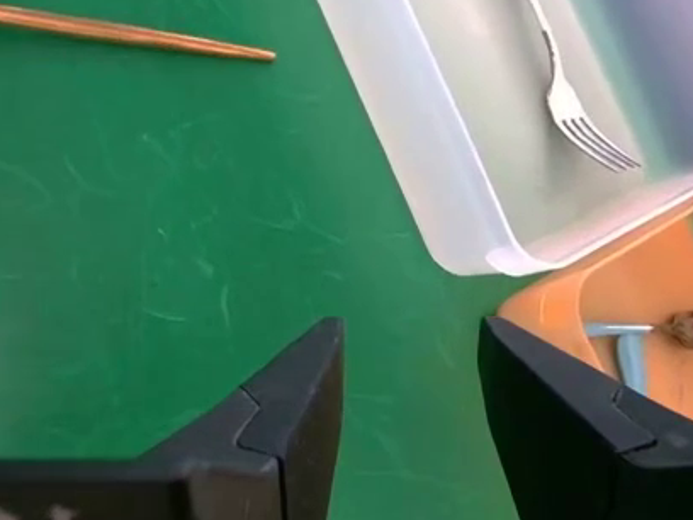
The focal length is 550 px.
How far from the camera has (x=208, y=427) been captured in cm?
6.5

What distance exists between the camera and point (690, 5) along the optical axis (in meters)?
0.278

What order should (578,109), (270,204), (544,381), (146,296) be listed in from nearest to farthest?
1. (544,381)
2. (146,296)
3. (270,204)
4. (578,109)

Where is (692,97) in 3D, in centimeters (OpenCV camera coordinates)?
(19.0, -8.9, 29.2)

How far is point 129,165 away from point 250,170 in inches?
1.88

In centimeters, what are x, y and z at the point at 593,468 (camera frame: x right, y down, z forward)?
(3.0, 2.5, 6.6)

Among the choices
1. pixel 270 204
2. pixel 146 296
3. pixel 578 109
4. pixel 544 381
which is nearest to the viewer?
pixel 544 381

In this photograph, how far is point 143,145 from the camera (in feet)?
0.741

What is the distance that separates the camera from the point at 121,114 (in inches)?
8.87

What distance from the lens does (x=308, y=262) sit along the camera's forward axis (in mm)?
240

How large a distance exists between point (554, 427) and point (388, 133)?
0.195 meters

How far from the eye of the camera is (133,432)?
204mm

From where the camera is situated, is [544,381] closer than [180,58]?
Yes

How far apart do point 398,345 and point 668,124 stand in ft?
0.688

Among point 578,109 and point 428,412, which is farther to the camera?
point 578,109

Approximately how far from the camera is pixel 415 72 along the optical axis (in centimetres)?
20.9

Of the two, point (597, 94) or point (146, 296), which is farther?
point (597, 94)

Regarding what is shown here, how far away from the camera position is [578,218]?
296 mm

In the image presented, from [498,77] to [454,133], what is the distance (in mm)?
119

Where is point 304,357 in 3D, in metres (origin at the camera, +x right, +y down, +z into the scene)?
(-0.006, 0.015, 0.085)

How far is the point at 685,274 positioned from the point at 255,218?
0.254 m

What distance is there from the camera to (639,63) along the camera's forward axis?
1.025 feet

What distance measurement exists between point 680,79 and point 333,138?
0.199 meters
